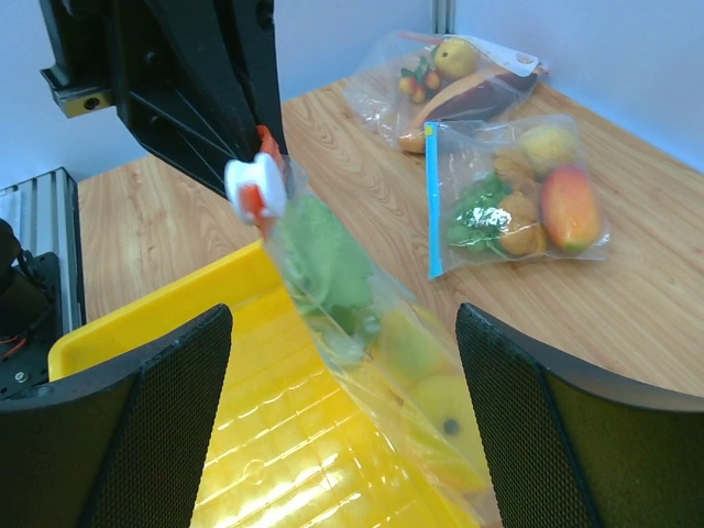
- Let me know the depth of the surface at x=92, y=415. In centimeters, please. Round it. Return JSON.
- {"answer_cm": 7}
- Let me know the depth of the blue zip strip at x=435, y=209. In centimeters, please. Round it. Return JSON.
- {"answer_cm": 47}
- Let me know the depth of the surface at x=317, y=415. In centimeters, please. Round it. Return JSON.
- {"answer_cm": 37}
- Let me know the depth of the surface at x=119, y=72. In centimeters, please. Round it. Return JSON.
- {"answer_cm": 15}
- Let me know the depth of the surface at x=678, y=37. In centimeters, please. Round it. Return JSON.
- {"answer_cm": 47}
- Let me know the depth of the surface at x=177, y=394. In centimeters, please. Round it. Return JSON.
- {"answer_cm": 10}
